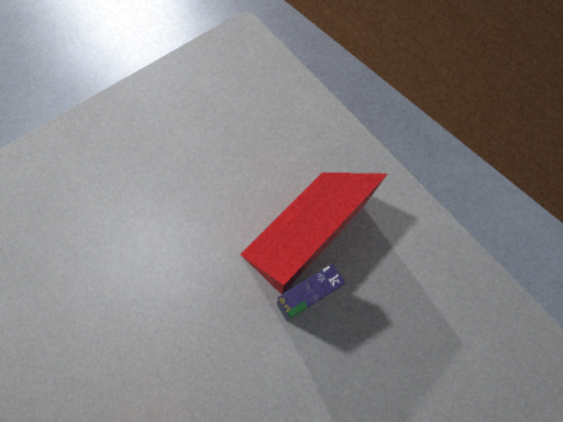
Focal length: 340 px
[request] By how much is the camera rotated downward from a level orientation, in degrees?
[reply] 71
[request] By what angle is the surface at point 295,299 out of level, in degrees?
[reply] 0
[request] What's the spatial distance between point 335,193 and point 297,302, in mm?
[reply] 115
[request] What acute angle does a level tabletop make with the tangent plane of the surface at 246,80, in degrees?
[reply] 0
